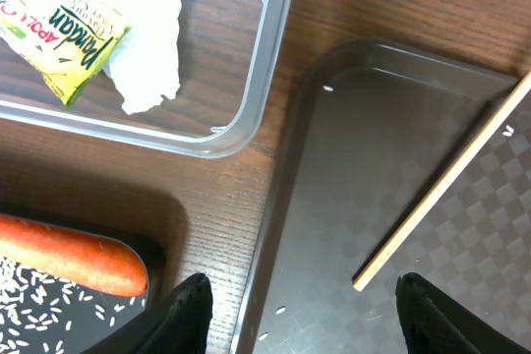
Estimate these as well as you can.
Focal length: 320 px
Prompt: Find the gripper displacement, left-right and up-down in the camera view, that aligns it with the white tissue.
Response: 9.5 cm to the left / 4.9 cm up

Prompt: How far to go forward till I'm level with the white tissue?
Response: About 12.3 cm

